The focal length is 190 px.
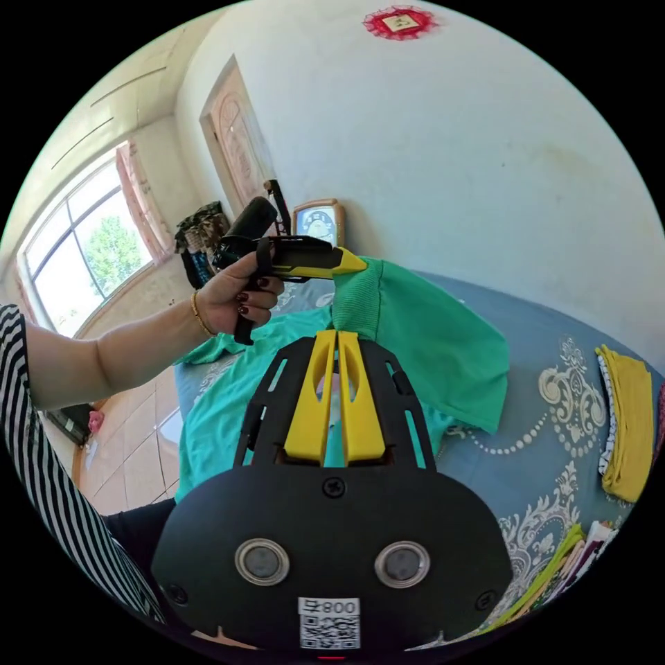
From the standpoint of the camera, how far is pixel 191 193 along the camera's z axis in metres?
1.687

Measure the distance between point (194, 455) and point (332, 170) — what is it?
107.2 cm

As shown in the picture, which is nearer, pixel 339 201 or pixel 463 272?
pixel 463 272

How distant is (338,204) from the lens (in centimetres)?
68.8

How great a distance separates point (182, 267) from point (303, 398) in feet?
9.517

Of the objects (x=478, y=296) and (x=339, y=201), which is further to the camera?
(x=339, y=201)

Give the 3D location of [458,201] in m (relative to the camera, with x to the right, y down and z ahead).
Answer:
(0.377, -0.417, 0.427)

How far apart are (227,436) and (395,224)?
83.9 cm

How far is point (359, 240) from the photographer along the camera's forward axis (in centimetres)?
79.8

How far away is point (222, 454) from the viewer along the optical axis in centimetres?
32.2

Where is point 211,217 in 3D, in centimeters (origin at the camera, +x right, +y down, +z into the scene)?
(-122.8, -120.9, 147.6)

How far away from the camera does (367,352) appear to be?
9.9 cm

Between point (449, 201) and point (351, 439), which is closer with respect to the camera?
point (351, 439)

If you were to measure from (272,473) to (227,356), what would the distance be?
639 millimetres

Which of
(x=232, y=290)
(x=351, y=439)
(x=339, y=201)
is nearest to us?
(x=351, y=439)

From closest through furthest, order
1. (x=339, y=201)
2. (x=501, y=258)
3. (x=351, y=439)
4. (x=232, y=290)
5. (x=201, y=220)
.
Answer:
(x=351, y=439)
(x=232, y=290)
(x=501, y=258)
(x=339, y=201)
(x=201, y=220)

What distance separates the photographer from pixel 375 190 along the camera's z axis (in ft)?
1.940

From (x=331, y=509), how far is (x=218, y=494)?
0.032m

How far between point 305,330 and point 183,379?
1.567 feet

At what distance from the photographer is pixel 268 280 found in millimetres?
196

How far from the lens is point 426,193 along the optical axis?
0.482 metres

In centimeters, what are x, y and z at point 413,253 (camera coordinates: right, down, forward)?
(29.8, -32.5, 66.0)

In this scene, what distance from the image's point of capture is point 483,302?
46.9cm
